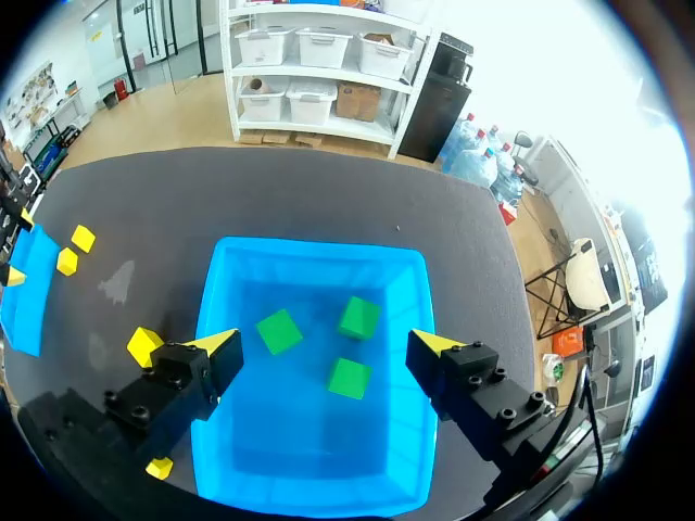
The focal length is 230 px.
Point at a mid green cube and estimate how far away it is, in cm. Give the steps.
Pixel: (361, 315)
Edges: (354, 336), (366, 300)
Apparent size = √((366 - 354)² + (336 - 300)²) = 38 px
Physical size ≈ 3.3 cm
Depth = focal length · physical size / apparent size = 230 · 3.3 / 38 = 20.0 cm
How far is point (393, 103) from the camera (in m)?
1.377
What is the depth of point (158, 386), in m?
0.047
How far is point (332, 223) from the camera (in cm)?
27.2
